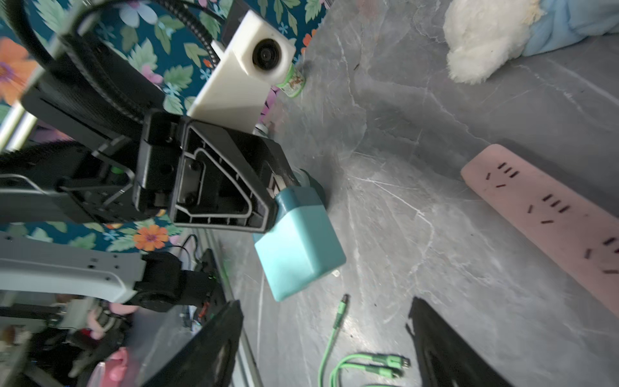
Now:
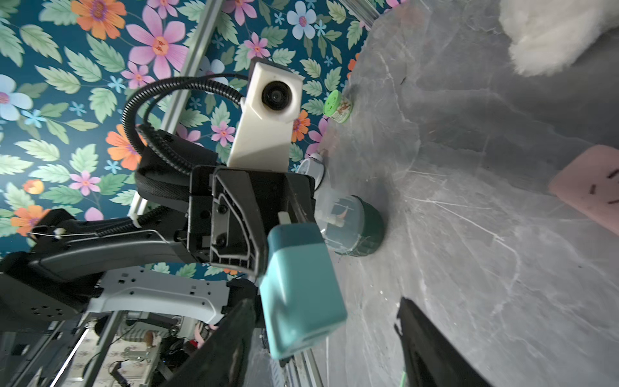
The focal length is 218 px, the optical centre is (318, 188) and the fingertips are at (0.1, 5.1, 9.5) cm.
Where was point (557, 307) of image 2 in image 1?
[454, 265]
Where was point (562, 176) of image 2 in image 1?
[469, 165]
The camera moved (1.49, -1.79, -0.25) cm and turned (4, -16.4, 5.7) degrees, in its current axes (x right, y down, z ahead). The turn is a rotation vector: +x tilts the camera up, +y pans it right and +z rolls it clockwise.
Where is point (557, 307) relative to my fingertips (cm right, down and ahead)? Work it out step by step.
Same point in image 1: (454, 265)
Lens distortion: small, but non-square pixels can throw off triangulation
Depth ≈ 17.5 cm
Right of the camera ≈ 19.3 cm
Down from the camera ≈ 9.0 cm
From the fingertips = (right, down, depth) - fingertips = (19.3, 9.0, 17.5) - (0.1, 5.1, 9.5) = (19.2, 3.9, 8.0) cm
Between the fingers? no
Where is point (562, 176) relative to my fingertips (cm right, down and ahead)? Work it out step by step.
Same point in image 1: (469, 165)
Lens distortion: small, but non-square pixels can throw off triangulation
Depth ≈ 17.8 cm
Right of the camera = (x - centre x) × depth / focal length = (562 - 318) × 17.8 / 218 = 19.9 cm
Down from the camera = (y - centre y) × depth / focal length = (176 - 188) × 17.8 / 218 = -1.0 cm
From the fingertips = (right, down, depth) - fingertips = (19.9, -1.0, 17.8) - (0.1, 5.1, 9.5) = (19.8, -6.1, 8.3) cm
Between the fingers? no
